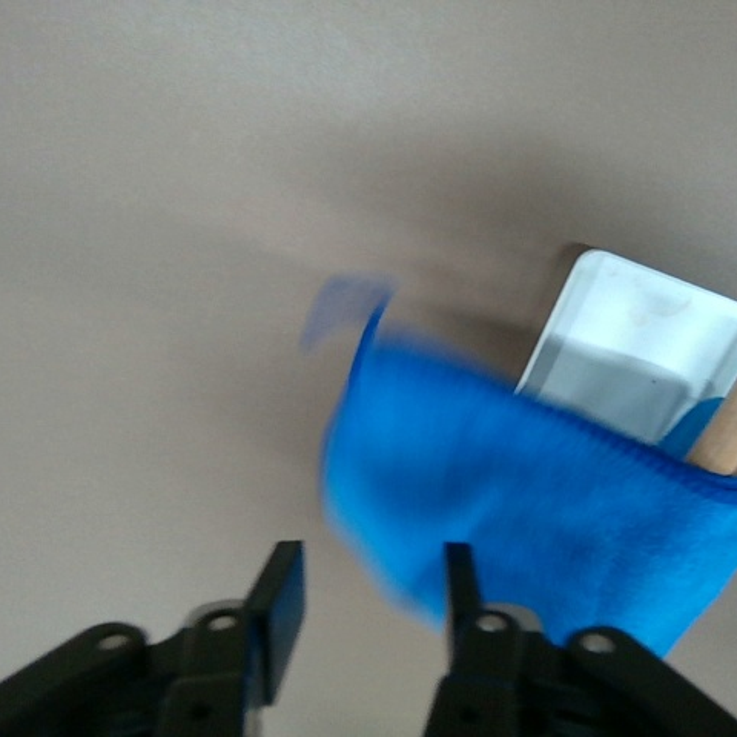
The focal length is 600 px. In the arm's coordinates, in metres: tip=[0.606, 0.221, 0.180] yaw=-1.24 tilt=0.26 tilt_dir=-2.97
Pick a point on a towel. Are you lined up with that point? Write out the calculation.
Towel: pixel (558, 522)
Going straight down, the gripper lands at: (387, 483)
Error right in the image ≈ 0.062 m
Error up in the image ≈ -0.010 m
Image right, in the arm's axes = (cos(yaw), sin(yaw)) = (cos(-1.24), sin(-1.24)) = (0.325, -0.946)
Image up, in the arm's axes = (-sin(yaw), cos(yaw)) = (0.946, 0.325)
Move = error right × image right + error up × image up = 0.062 × (0.325, -0.946) + (-0.010) × (0.946, 0.325) = (0.011, -0.062) m
Target = tip + move = (0.606, 0.221) + (0.011, -0.062) = (0.617, 0.159) m
Length of the move = √(0.011² + (-0.062)²) = 0.063 m
Lined up (within 0.02 m)? 0.063 ≥ 0.02, so no
